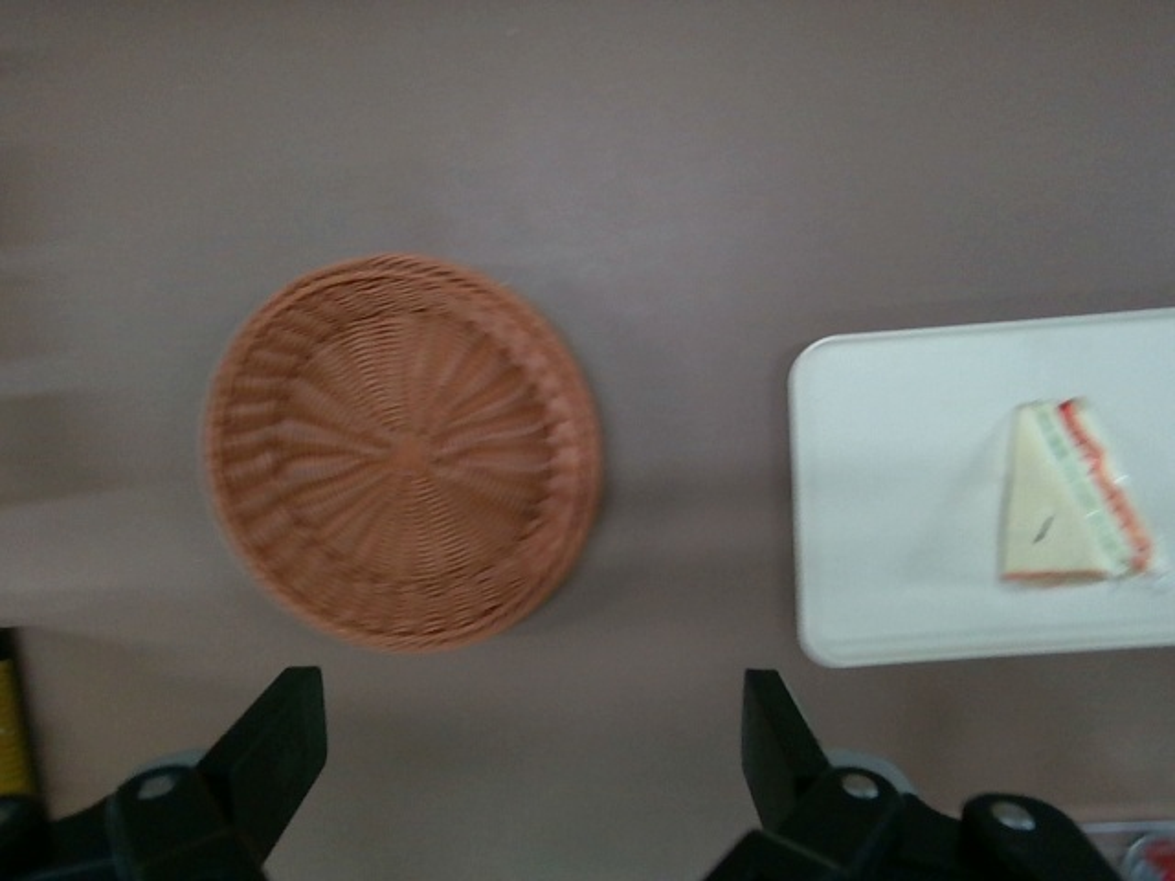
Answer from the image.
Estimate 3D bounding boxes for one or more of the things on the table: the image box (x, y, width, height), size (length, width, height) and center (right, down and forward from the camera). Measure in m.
1. brown wicker basket: [206, 255, 394, 397], [0.284, 0.281, 0.059], [-0.134, 0.013, 0.543] m

